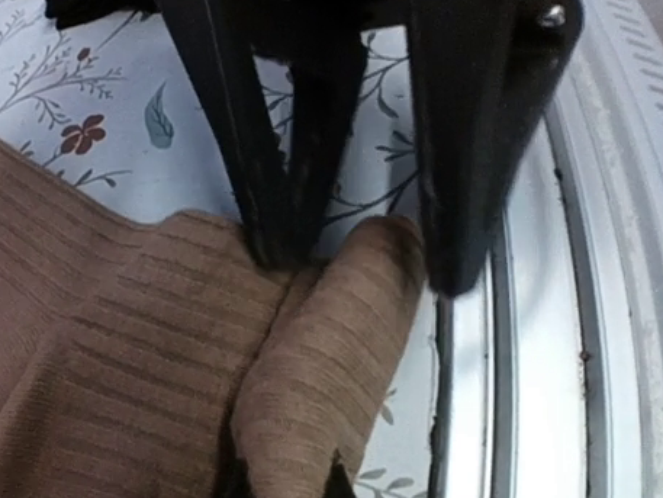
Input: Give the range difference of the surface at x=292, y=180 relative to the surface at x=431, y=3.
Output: 57 mm
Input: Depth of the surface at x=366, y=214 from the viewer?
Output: 144 mm
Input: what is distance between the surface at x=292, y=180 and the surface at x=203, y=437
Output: 66 mm
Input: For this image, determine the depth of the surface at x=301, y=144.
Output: 130 mm
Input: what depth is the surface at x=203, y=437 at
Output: 99 mm
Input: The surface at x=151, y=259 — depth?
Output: 112 mm
